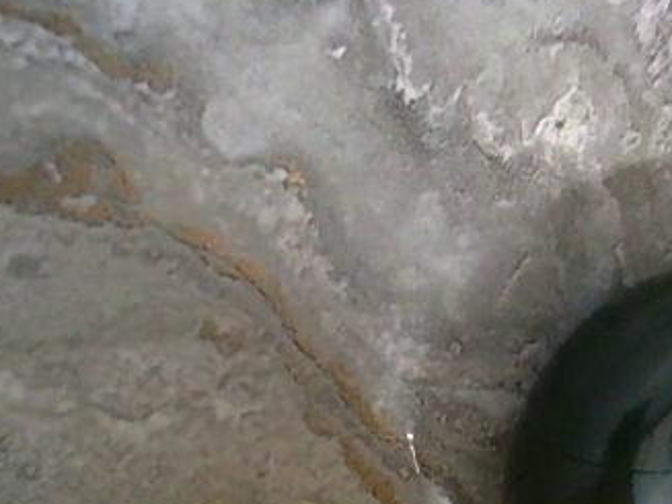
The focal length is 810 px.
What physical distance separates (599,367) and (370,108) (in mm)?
35

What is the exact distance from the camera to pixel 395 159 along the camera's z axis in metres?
0.079

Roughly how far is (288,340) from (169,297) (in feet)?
0.041

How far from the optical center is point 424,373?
0.086 metres

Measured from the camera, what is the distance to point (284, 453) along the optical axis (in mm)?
82

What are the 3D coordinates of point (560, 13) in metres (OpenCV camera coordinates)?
(0.023, -0.024, 0.082)

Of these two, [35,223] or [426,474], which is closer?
[35,223]

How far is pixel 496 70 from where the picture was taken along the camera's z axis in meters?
0.081

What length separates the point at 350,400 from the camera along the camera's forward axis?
8.3 cm

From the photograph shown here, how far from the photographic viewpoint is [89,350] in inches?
2.84

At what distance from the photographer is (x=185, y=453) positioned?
0.255ft

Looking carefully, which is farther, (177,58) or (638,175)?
(638,175)

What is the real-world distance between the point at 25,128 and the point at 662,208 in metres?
0.068

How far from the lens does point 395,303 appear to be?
0.083m

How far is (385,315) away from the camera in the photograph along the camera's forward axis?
0.270 ft

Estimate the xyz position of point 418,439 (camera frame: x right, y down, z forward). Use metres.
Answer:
(0.009, 0.021, 0.087)

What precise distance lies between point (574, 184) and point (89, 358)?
0.173ft

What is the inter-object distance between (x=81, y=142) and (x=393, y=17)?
0.098 feet

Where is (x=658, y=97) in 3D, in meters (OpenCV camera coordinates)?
(0.036, -0.017, 0.089)
